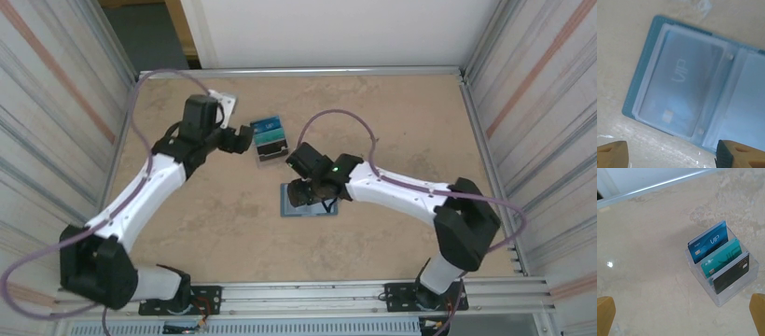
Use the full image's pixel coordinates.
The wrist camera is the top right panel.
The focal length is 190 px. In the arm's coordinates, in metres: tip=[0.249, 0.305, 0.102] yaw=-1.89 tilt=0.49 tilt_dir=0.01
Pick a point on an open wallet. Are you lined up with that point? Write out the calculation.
Open wallet: at (730, 95)
Spot straight below the gripper: (688, 118)
Error right in the picture ≈ 0.036 m
Error up in the picture ≈ 0.021 m
Picture right, in the arm's axes = (cos(yaw), sin(yaw)) = (cos(-1.89), sin(-1.89)) = (-0.314, -0.949)
Picture up, in the arm's axes = (-sin(yaw), cos(yaw)) = (0.949, -0.314)
Move = error right × picture right + error up × picture up = 0.036 × (-0.314, -0.949) + 0.021 × (0.949, -0.314) = (0.009, -0.041) m
Target = tip + move = (0.249, 0.305) + (0.009, -0.041) = (0.258, 0.264) m
Length of the move = √(0.009² + (-0.041)²) = 0.042 m
Lined up (within 0.02 m)? 0.042 ≥ 0.02, so no
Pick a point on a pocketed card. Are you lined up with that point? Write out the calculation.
Pocketed card: at (680, 81)
Spot straight below the gripper: (688, 118)
Error right in the picture ≈ -0.008 m
Error up in the picture ≈ 0.034 m
Picture right, in the arm's axes = (cos(yaw), sin(yaw)) = (cos(-1.89), sin(-1.89)) = (-0.314, -0.949)
Picture up, in the arm's axes = (-sin(yaw), cos(yaw)) = (0.949, -0.314)
Move = error right × picture right + error up × picture up = -0.008 × (-0.314, -0.949) + 0.034 × (0.949, -0.314) = (0.035, -0.003) m
Target = tip + move = (0.249, 0.305) + (0.035, -0.003) = (0.284, 0.302) m
Length of the move = √(0.035² + (-0.003)²) = 0.035 m
Lined up (within 0.02 m)? 0.035 ≥ 0.02, so no
